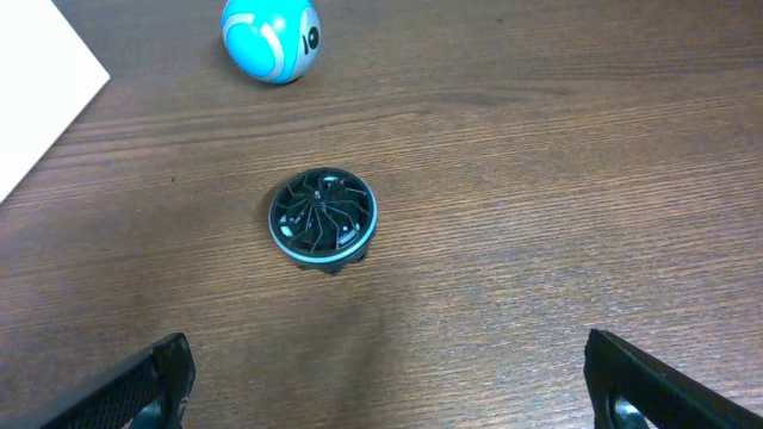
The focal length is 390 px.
Width across the black round disc at column 323, row 217, please. Give it in m. No need to be exact. -> roughly 0.05 m
Q: distance between the blue ball at column 271, row 37 and the black round disc at column 323, row 217 in m? No need to be exact. -> roughly 0.11 m
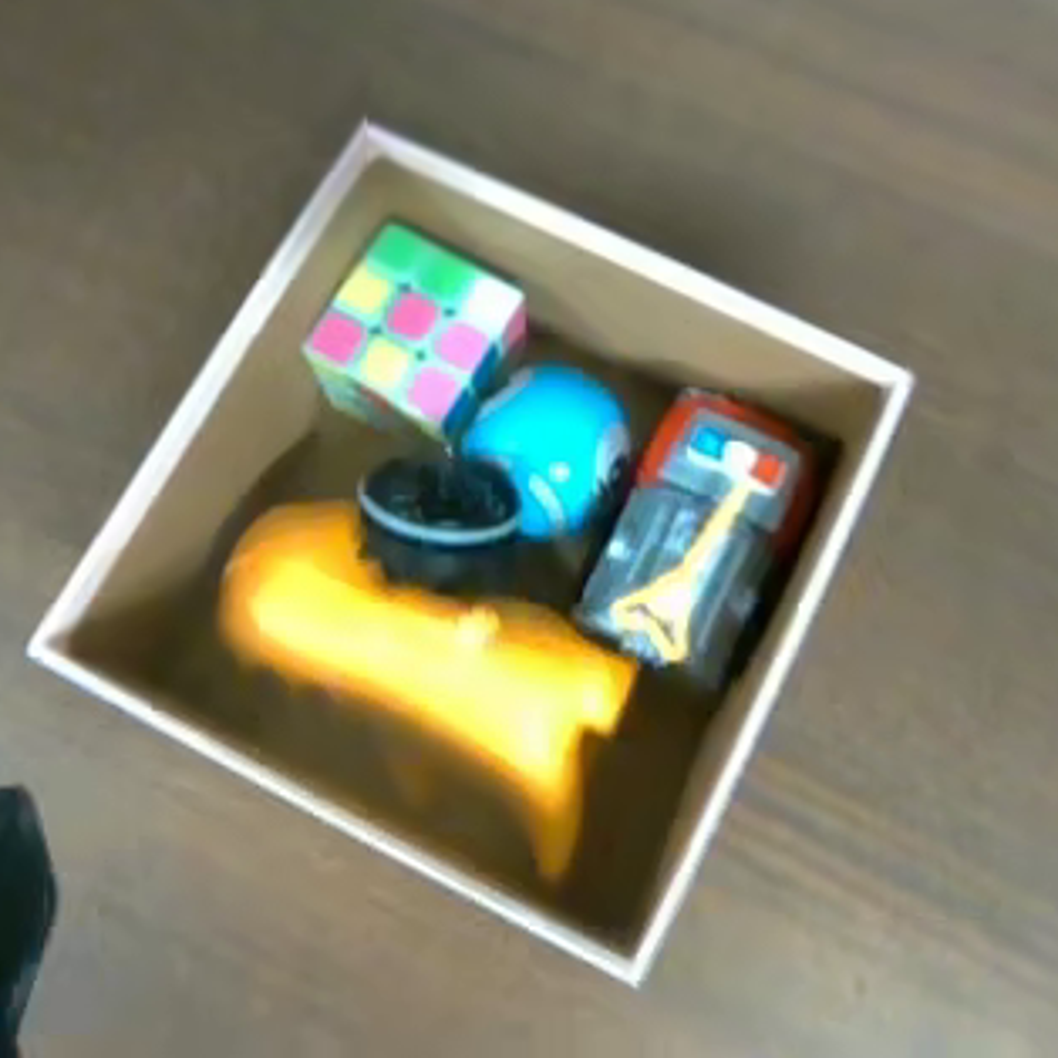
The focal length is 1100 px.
Q: distance between the colour cube at column 419, row 325 and the red-orange packet at column 416, row 651 in m? No need to be exact. -> roughly 0.11 m
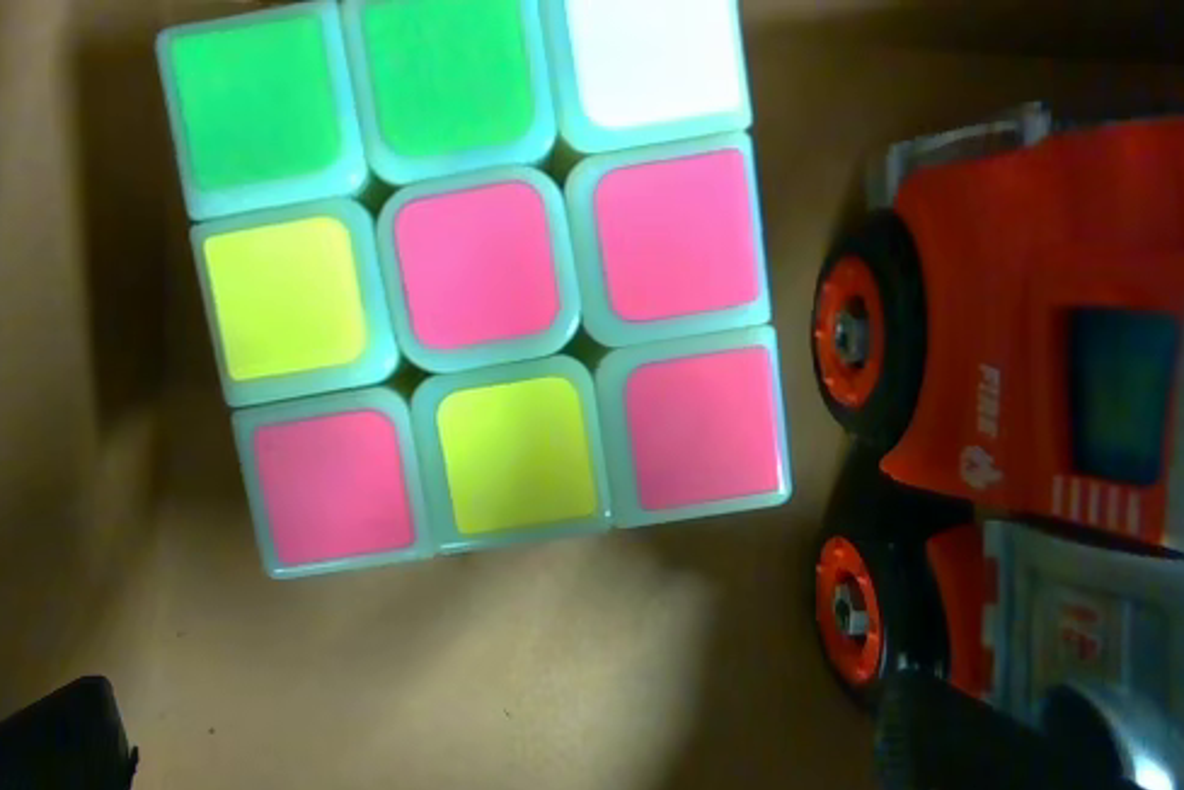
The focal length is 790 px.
Q: distance between the colour cube at column 485, row 279 and the red toy truck at column 1088, row 437 in m? No need to be exact. -> roughly 0.07 m
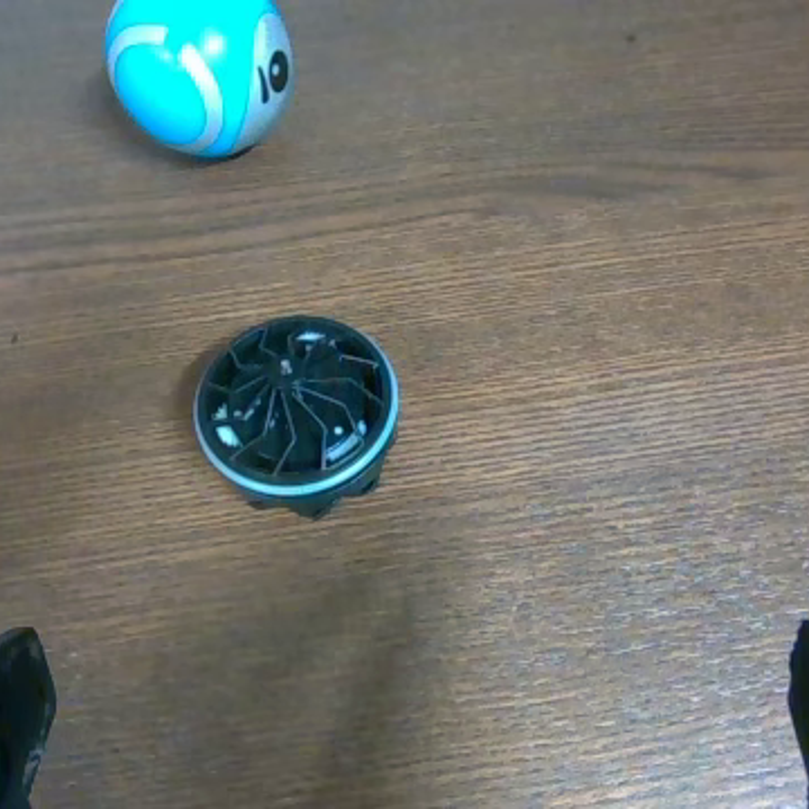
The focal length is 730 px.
Q: distance between the black finned disc at column 297, row 416 and the ball at column 198, row 75 in m? No need to be exact. -> roughly 0.12 m
